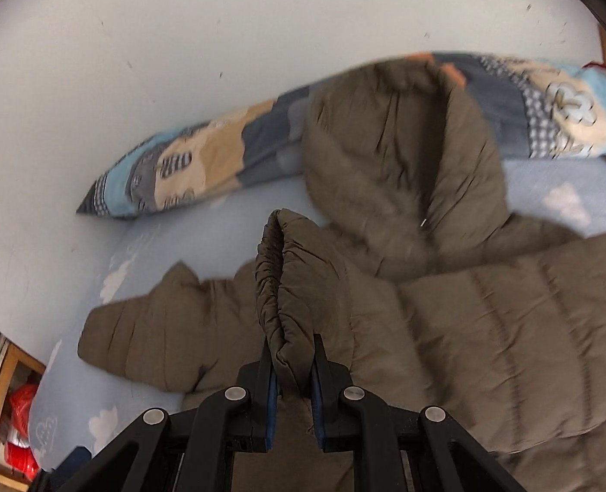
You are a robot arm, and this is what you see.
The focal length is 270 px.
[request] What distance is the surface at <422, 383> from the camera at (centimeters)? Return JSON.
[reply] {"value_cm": 17.9}
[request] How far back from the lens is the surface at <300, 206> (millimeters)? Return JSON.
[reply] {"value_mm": 462}
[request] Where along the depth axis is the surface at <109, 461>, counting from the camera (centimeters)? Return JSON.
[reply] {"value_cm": 3.8}
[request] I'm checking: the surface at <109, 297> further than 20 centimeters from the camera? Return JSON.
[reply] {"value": true}
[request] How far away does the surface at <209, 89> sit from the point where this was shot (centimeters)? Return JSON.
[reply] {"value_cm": 85.5}
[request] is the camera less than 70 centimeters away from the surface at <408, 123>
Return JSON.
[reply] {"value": true}
